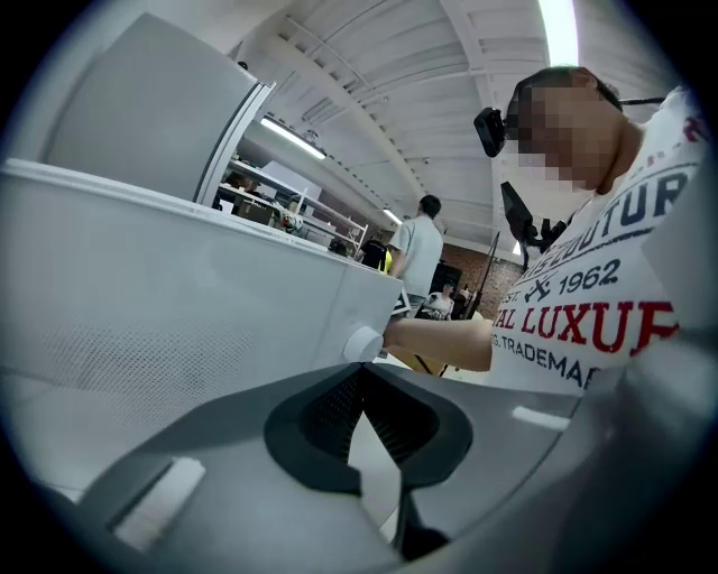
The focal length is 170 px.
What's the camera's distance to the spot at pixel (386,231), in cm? The camera is 491.5 cm from the spot at pixel (386,231).
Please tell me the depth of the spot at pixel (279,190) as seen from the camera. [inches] 116.2 in.
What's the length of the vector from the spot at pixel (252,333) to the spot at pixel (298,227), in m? About 1.942 m, straight-line.
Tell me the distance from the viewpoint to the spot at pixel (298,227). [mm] 1796 mm.
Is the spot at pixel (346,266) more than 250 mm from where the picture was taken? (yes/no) no
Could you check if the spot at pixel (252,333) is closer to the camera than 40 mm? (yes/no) no
